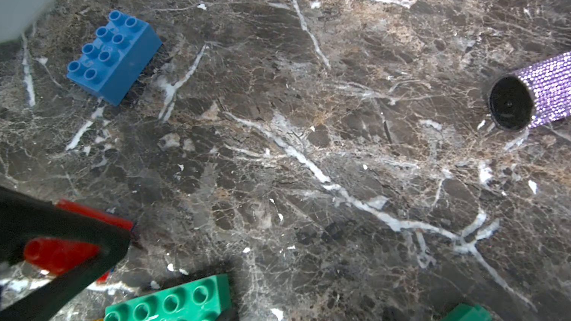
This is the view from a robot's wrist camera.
1. Estimate the actual length of the small blue brick seen at (x=115, y=59).
[A] 6.3 centimeters [B] 1.4 centimeters [C] 3.0 centimeters
A
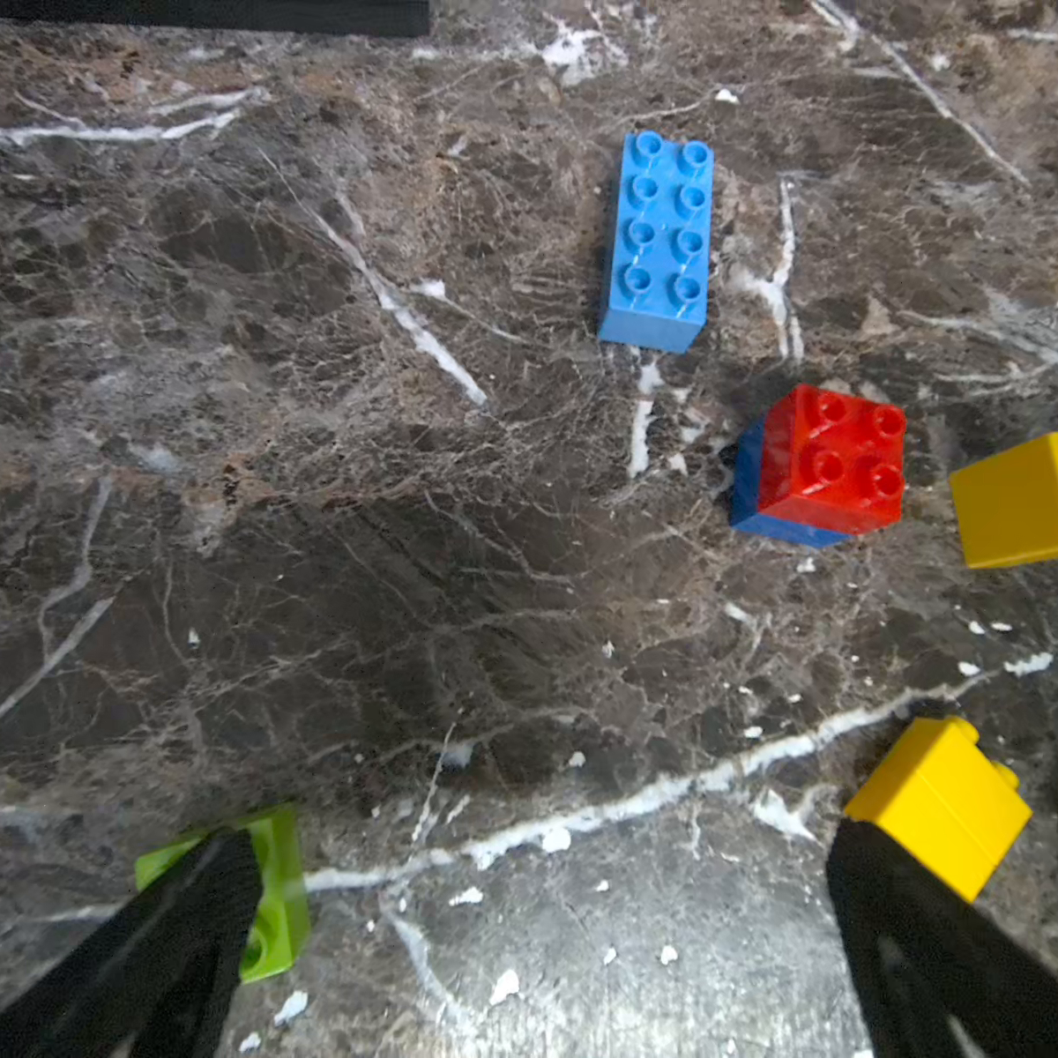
2. Estimate the actual length of the long blue brick seen at (x=663, y=229).
[A] 22.7 centimeters [B] 6.7 centimeters [C] 12.3 centimeters
B
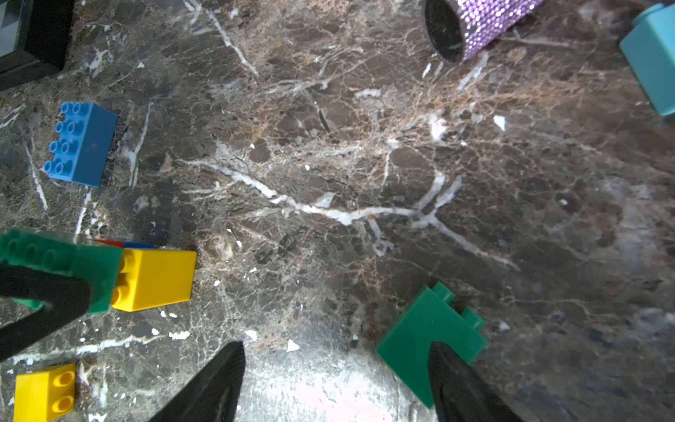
3. Estimate the actual length of the blue brick seen at (x=85, y=130).
[A] 62.5 centimeters [B] 6.3 centimeters [C] 13.5 centimeters [D] 29.1 centimeters
B
